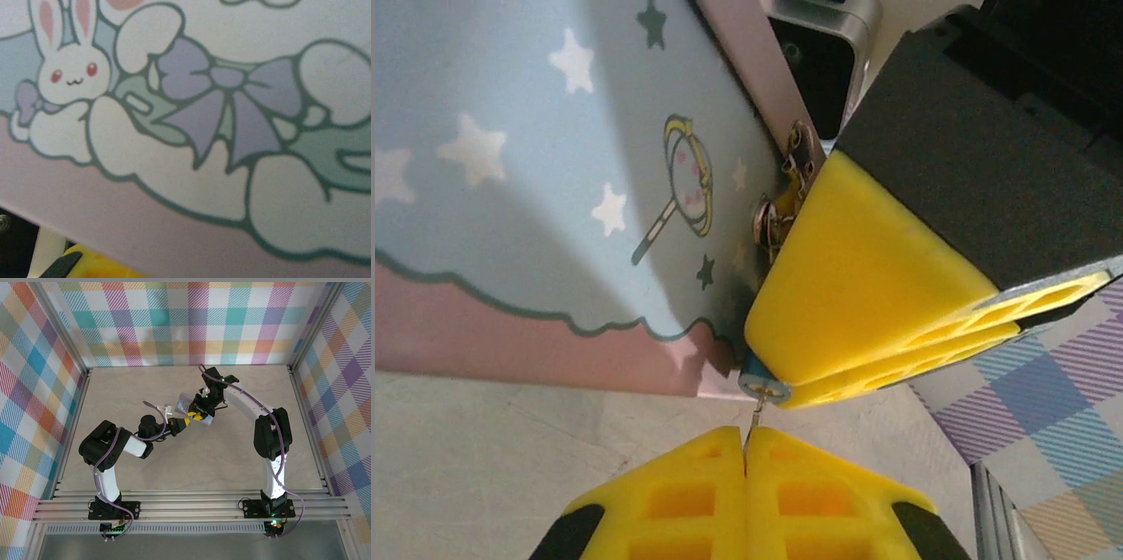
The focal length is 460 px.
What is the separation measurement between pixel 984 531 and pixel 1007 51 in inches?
22.66

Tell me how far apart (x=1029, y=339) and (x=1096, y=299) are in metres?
0.092

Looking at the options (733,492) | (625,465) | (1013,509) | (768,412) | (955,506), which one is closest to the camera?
(733,492)

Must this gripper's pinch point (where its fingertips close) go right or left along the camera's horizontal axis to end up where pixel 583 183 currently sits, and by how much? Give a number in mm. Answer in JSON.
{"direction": "left", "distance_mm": 19}

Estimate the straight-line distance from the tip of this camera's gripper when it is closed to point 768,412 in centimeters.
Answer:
23.8

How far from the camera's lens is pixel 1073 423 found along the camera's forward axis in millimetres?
615

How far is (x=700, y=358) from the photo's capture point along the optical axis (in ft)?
0.272

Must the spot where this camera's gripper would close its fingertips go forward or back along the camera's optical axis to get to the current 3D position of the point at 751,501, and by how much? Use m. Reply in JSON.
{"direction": "back", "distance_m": 0.028}

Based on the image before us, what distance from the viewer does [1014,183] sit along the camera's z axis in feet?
0.225

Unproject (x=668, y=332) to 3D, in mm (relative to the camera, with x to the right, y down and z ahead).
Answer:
(-12, 8, 73)

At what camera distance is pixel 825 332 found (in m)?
0.074

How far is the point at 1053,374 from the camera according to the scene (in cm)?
61.7

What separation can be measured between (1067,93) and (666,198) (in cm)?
6.9

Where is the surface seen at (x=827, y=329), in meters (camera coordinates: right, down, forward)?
(0.014, 0.008, 0.074)

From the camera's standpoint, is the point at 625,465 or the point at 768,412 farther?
the point at 768,412

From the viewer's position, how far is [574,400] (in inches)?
8.22

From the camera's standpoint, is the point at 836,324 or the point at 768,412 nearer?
the point at 836,324

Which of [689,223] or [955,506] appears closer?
[689,223]

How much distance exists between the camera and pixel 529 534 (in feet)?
0.527

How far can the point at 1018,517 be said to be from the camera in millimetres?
625

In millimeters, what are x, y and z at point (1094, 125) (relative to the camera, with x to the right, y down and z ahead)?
(58, -26, 75)

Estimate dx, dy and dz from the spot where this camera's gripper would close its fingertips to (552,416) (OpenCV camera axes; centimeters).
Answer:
(-8.2, 2.3, 10.3)

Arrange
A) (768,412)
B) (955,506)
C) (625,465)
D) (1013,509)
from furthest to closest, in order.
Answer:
(1013,509) > (955,506) > (768,412) > (625,465)

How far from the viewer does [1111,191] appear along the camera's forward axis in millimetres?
68

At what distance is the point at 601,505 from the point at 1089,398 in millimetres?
733

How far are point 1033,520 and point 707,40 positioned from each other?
81.0 centimetres
